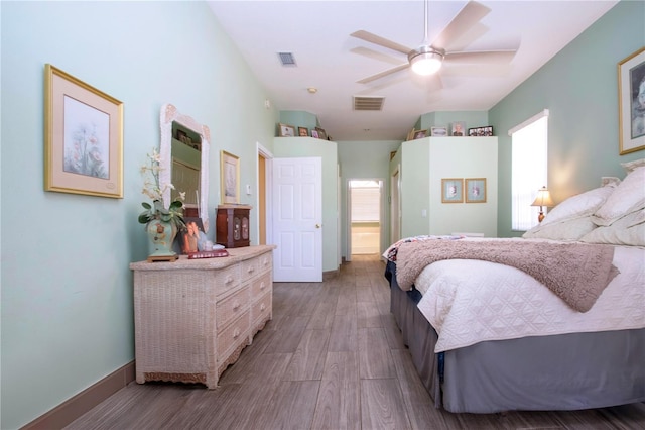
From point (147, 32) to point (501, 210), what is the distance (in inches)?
206

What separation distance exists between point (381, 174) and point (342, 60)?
4.14 metres

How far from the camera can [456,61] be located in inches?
107

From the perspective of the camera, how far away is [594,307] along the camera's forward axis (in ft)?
4.72

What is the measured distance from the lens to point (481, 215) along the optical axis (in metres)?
5.09

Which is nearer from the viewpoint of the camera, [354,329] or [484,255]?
[484,255]

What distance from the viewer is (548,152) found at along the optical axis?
3.70m

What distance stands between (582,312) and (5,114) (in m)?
2.62

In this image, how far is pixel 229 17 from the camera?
112 inches

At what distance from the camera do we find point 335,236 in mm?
5605

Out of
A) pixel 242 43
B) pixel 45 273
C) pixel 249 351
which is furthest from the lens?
pixel 242 43

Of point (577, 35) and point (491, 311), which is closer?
point (491, 311)

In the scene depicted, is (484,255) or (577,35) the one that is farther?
(577,35)

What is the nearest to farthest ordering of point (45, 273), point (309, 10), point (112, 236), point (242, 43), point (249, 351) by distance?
point (45, 273)
point (112, 236)
point (249, 351)
point (309, 10)
point (242, 43)

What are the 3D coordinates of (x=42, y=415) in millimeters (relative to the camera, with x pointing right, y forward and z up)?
(-1225, 1293, -876)

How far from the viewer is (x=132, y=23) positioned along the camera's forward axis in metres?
1.78

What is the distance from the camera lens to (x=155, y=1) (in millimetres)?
1971

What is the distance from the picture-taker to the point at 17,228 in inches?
47.0

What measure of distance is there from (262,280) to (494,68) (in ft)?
12.3

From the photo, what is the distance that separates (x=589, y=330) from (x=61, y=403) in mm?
2548

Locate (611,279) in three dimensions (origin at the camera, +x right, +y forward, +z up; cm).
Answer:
(140, 143, -31)

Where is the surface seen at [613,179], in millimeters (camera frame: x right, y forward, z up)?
(2505, 2543, 308)

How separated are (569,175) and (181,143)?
158 inches
